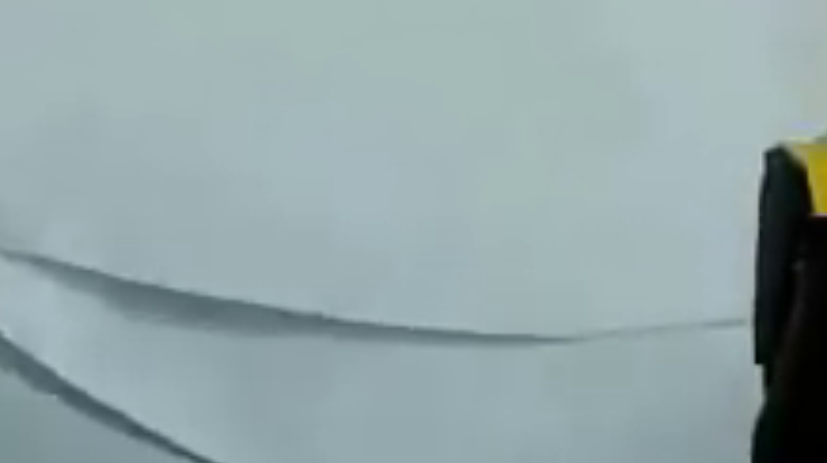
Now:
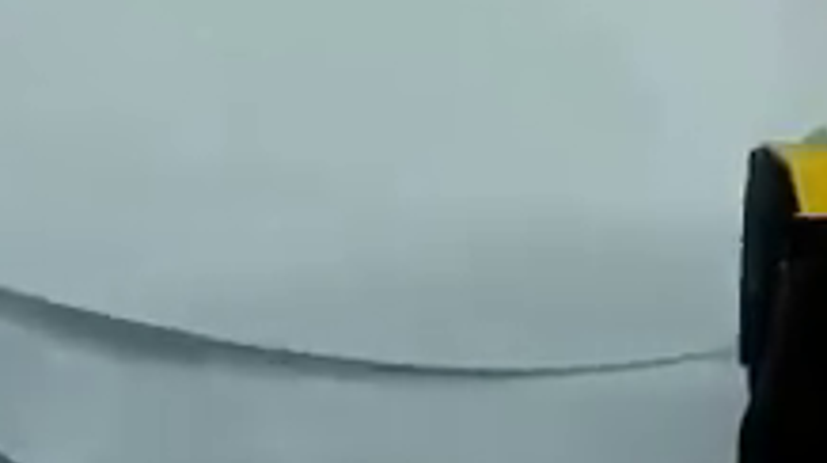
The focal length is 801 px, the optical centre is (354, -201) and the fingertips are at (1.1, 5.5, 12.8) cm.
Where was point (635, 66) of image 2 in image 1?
[648, 77]
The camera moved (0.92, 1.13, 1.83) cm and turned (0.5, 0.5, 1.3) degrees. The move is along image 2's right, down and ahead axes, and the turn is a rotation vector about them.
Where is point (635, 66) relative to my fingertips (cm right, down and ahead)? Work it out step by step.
In image 1: (648, 77)
Lens distortion: too large to triangulate
Depth by eye ≈ 16.8 cm
Right of the camera ≈ 6.4 cm
Down from the camera ≈ 6.1 cm
Offset = (right, down, depth) − fingertips = (6.4, 6.1, 16.8) − (1.1, 5.5, 12.8) = (5.3, 0.6, 4.0) cm
Between the fingers? no
